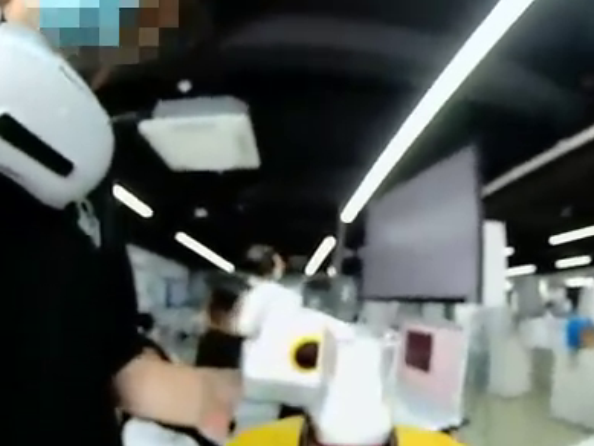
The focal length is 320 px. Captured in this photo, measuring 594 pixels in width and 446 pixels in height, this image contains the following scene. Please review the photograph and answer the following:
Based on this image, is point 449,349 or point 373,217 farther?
point 373,217

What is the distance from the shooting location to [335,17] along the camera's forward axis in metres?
1.766

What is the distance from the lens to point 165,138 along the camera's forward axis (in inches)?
98.87

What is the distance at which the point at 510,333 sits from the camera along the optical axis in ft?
9.474

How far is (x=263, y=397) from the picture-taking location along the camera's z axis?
0.628ft

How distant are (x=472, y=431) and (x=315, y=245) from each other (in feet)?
13.842

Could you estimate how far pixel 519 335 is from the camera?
273.0cm

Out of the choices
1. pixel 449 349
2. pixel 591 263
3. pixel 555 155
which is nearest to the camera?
pixel 449 349

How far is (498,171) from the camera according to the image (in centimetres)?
325.0

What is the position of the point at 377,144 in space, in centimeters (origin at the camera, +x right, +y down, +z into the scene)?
(77.2, -79.5, 308.1)

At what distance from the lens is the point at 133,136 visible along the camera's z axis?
10.080 feet

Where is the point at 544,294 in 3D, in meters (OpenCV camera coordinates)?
(3.991, 1.028, 4.055)

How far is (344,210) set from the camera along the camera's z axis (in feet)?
15.111

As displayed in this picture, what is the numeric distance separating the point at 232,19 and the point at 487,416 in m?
3.976

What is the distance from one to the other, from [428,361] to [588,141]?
3031 mm

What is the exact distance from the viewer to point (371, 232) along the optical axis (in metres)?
1.138

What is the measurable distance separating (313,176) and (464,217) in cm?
322.3

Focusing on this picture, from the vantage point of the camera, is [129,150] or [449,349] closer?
[449,349]

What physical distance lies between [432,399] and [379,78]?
7.282 feet

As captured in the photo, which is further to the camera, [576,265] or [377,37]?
[576,265]

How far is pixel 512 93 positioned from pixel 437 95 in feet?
2.673

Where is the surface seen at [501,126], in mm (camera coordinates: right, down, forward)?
(1821, -985, 2481)

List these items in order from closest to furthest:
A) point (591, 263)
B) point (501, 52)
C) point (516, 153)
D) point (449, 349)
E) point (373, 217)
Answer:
1. point (449, 349)
2. point (373, 217)
3. point (501, 52)
4. point (516, 153)
5. point (591, 263)
